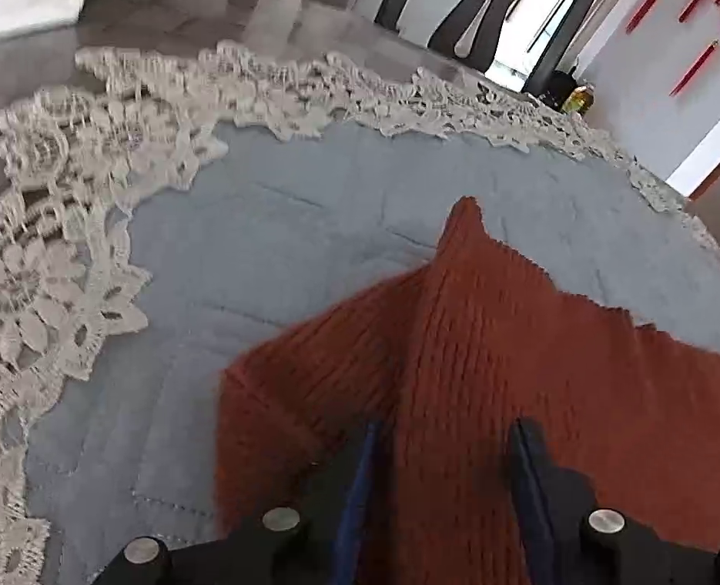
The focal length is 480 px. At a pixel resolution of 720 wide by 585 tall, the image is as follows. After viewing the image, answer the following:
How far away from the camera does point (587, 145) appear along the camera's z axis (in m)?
0.369

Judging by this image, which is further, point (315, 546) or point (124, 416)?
point (124, 416)

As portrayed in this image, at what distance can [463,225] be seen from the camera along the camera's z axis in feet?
0.570

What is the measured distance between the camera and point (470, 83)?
0.358m

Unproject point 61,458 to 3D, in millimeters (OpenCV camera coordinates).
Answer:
(-75, 39, 95)

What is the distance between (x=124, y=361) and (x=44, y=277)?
0.133 ft

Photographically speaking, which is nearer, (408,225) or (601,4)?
(408,225)

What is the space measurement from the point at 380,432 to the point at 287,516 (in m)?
0.041

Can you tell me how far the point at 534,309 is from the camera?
166 millimetres

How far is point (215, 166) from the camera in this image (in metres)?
0.178

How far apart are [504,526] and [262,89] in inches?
8.73

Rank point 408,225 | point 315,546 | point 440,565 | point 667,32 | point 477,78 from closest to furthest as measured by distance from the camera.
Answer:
point 315,546 < point 440,565 < point 408,225 < point 477,78 < point 667,32

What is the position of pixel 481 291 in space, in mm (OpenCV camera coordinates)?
(41, 0, 156)

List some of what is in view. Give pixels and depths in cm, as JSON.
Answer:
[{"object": "quilted pale-blue mat", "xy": [293, 207], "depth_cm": 17.8}]

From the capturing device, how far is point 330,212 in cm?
18.4

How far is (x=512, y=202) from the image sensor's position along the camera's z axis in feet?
0.791

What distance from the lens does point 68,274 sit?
0.415ft

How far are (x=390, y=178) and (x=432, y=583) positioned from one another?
6.59 inches
